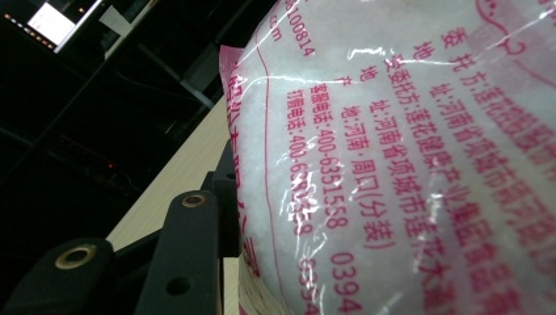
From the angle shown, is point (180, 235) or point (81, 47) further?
point (81, 47)

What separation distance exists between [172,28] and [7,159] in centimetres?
98.4

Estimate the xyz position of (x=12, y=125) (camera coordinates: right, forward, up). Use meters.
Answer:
(-1.336, 1.422, 0.163)

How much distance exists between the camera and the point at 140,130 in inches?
60.66

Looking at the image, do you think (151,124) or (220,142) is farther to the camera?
(151,124)

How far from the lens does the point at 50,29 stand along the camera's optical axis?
135.1 cm

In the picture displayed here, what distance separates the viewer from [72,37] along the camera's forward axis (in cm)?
138.8

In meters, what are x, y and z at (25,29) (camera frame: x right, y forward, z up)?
(-1.176, 1.318, 0.597)

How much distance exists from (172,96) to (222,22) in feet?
1.704

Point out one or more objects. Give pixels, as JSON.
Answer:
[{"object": "bag", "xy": [407, 158]}]

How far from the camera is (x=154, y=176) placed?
184.2 cm

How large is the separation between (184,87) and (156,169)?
1.964 ft

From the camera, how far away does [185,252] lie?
0.063m

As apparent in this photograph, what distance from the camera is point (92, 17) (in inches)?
54.12

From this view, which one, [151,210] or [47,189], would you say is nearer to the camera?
[151,210]

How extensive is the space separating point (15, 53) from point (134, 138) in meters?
0.637

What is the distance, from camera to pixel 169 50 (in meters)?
1.516

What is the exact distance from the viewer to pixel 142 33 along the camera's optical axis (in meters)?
1.036
